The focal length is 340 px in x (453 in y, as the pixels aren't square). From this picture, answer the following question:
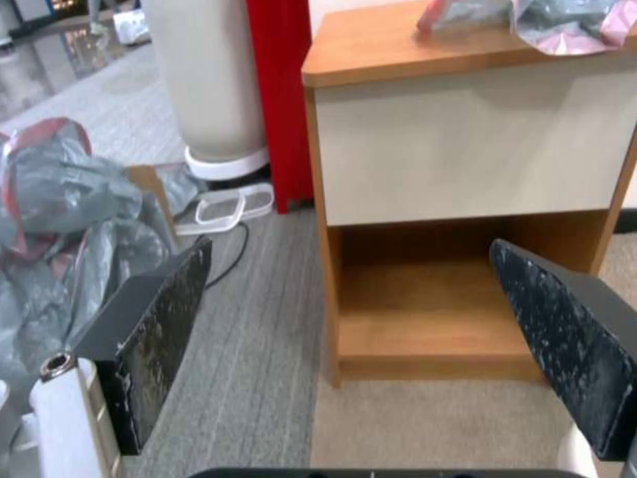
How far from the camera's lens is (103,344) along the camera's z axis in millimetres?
76

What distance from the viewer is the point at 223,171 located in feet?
3.65

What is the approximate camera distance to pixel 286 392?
63.9 cm

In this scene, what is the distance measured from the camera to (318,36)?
0.50 m

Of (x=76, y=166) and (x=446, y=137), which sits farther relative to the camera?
(x=76, y=166)

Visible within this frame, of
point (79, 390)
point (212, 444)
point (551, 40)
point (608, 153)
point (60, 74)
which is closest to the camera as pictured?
point (79, 390)

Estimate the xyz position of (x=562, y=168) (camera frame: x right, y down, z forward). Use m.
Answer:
(0.297, -0.065, 0.406)

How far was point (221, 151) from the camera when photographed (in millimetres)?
1093

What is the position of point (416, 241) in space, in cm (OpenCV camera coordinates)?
(22.3, 0.4, 76.8)

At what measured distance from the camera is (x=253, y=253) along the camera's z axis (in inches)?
36.73

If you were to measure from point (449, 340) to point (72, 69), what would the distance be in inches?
146.27

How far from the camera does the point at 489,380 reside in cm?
59.9

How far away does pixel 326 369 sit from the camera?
0.66m

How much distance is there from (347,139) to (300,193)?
0.62m

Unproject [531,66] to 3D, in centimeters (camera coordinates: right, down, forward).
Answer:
(22.8, -13.8, 35.7)

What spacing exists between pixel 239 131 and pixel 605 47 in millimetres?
925

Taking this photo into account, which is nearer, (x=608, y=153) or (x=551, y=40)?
(x=551, y=40)

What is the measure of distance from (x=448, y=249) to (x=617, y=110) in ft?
1.29

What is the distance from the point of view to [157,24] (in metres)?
0.94

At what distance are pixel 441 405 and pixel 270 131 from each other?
2.181 feet

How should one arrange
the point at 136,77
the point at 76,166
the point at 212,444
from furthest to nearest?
the point at 136,77
the point at 76,166
the point at 212,444

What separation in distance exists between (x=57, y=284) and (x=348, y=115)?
602mm

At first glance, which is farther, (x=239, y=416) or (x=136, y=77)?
(x=136, y=77)
